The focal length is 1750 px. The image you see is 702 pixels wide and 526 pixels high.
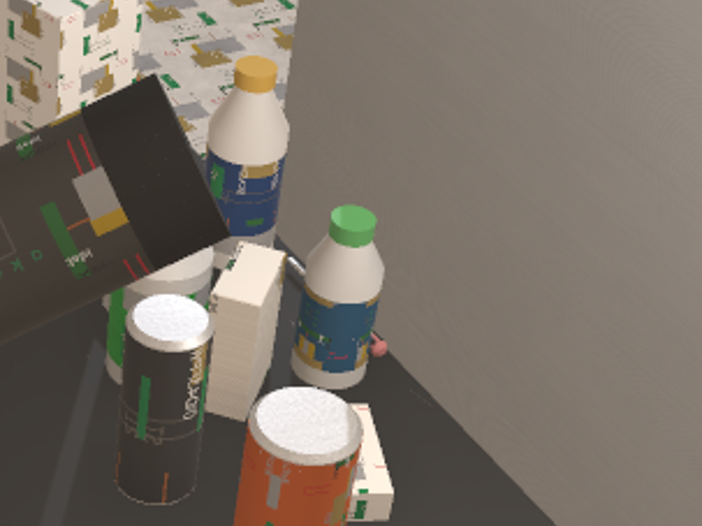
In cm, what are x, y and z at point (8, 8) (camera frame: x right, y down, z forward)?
(-23.3, -17.4, 118.5)

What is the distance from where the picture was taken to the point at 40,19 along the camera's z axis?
1168mm

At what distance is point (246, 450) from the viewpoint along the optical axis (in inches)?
39.41

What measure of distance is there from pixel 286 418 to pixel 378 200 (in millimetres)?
839

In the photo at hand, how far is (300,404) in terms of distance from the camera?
1.008m

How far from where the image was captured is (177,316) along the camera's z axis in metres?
1.038

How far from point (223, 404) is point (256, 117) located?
0.211 m

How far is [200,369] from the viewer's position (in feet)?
3.409

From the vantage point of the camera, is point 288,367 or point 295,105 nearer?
point 288,367

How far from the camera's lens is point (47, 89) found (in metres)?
1.193

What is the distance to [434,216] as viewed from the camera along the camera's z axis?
174.3cm

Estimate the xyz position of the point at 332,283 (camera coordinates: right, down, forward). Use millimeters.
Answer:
(-12, 14, 1162)

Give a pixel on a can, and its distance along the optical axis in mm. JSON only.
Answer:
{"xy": [295, 494], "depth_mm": 988}

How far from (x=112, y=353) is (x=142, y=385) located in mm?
147

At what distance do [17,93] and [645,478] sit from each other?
0.677 meters

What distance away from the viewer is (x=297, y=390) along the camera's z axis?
101.8 centimetres

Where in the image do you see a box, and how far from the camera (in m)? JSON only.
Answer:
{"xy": [244, 327], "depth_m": 1.127}
